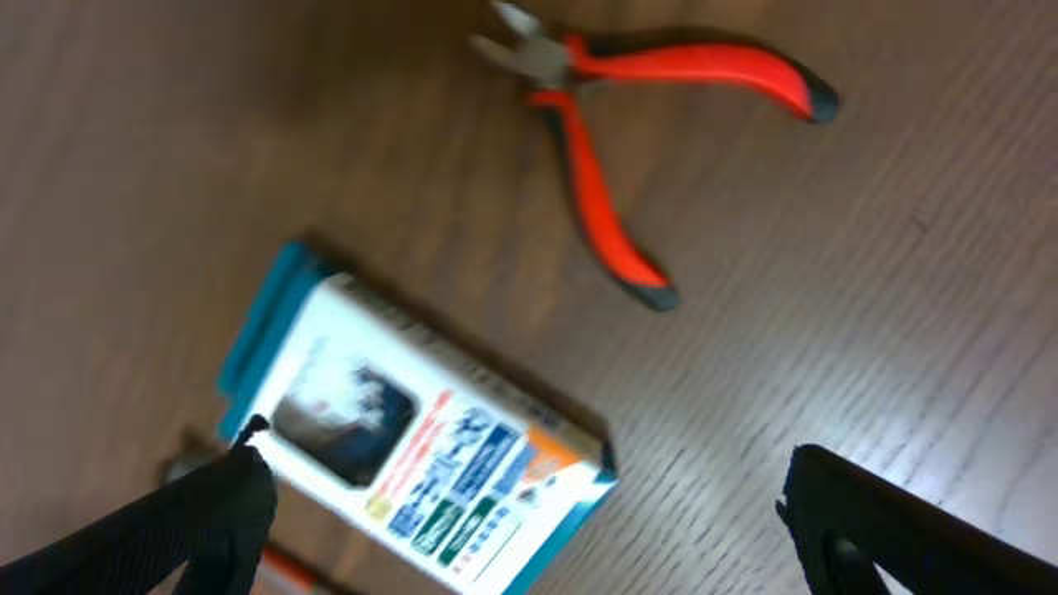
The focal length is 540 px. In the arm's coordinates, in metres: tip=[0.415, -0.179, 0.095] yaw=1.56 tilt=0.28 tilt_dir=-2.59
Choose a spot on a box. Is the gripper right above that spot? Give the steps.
Box: pixel (409, 438)
Where the gripper would land: (568, 339)
Gap right in the image ≈ -0.054 m
Gap up in the image ≈ -0.034 m
Image right, in the arm's axes = (cos(yaw), sin(yaw)) = (cos(1.56), sin(1.56)) = (0.011, 1.000)
Image up, in the arm's axes = (-sin(yaw), cos(yaw)) = (-1.000, 0.011)
Move = gap right × image right + gap up × image up = -0.054 × (0.011, 1.000) + (-0.034) × (-1.000, 0.011) = (0.033, -0.054) m
New position = tip + move = (0.415, -0.179) + (0.033, -0.054) = (0.448, -0.233) m
Distance to move = √(0.033² + (-0.054)²) = 0.063 m
Lined up (within 0.02 m)? 0.063 ≥ 0.02, so no
